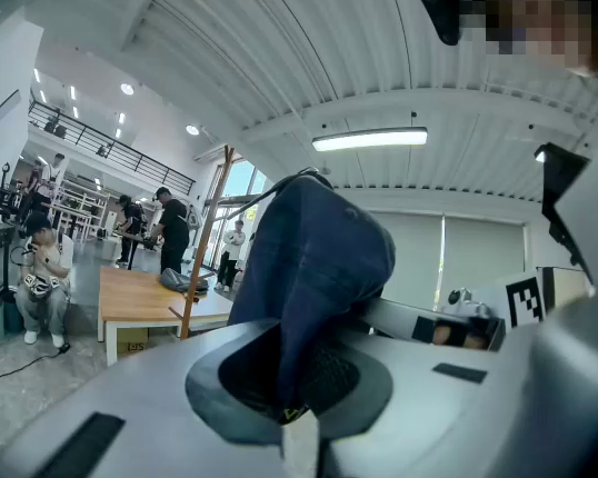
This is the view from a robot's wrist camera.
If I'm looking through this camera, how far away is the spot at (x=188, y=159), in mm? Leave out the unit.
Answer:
5732
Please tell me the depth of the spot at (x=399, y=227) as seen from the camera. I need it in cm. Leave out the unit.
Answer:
291.4
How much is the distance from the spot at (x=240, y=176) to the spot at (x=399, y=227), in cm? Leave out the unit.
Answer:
514.3
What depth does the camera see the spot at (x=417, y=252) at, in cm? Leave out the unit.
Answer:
269.3
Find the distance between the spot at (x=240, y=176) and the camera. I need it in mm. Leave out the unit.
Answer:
5525
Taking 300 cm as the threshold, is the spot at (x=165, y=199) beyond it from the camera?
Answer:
No.
